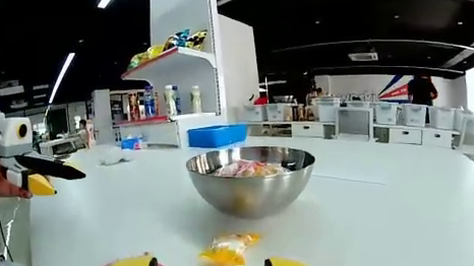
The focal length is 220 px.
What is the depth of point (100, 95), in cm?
651.0
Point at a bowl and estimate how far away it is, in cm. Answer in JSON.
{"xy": [251, 197], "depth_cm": 25.3}
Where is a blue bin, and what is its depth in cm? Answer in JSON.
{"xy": [213, 136], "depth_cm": 99.9}
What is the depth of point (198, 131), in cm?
104.8
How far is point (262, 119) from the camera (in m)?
2.851
